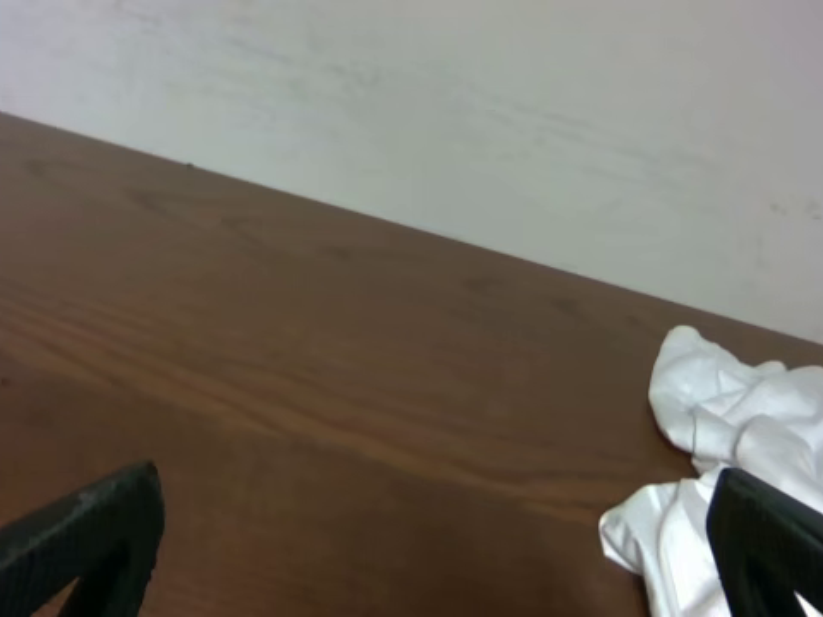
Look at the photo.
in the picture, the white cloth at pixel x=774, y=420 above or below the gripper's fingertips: Above
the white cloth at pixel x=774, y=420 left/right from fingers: Right by 24.0 centimetres
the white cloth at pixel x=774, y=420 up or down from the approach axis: Down
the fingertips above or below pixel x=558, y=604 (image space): Above
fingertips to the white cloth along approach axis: 25.5 centimetres
